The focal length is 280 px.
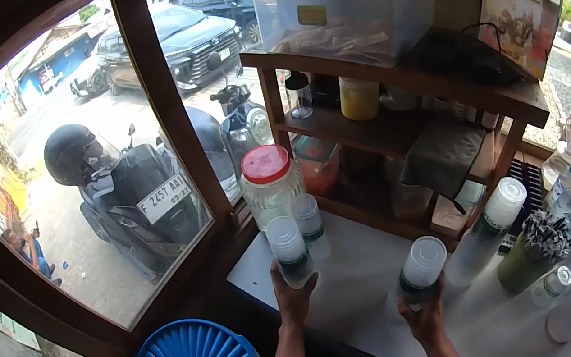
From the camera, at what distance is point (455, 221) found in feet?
1.912

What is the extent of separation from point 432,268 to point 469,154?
26.5 centimetres

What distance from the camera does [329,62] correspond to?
0.444 m

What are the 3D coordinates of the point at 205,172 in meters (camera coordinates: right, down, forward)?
(-0.196, -0.015, 0.661)

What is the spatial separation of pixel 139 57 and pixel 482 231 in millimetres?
730

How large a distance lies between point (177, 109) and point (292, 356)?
0.539m

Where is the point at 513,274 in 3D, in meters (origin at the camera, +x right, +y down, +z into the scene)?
(0.522, 0.227, 0.455)

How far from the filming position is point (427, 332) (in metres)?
0.404

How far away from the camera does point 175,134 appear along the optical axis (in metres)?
0.555

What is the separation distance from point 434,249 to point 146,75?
587mm

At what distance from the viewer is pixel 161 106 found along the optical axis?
499 millimetres

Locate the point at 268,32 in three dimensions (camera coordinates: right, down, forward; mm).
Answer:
(-50, -334, 575)

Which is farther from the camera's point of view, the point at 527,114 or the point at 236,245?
the point at 236,245

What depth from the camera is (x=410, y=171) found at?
1.698ft

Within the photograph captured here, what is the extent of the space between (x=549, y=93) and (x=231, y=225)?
5.209m

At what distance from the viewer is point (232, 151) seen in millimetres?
1612

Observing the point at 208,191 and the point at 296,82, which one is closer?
the point at 296,82

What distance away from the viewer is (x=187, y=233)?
4.130ft

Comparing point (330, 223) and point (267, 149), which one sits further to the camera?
point (330, 223)

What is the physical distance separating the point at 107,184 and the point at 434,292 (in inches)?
52.10

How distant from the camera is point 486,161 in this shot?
46.3 cm
